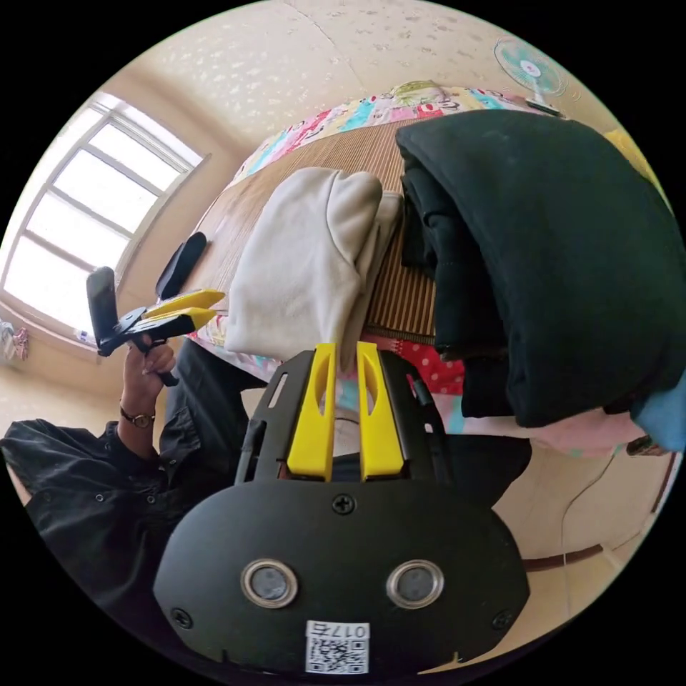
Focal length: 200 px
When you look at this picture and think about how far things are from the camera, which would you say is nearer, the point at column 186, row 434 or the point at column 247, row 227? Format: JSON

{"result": "point at column 186, row 434"}

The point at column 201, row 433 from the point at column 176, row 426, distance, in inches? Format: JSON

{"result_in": 3.7}

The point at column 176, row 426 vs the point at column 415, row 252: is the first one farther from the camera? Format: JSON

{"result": true}

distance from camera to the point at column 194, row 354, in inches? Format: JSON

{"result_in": 24.5}

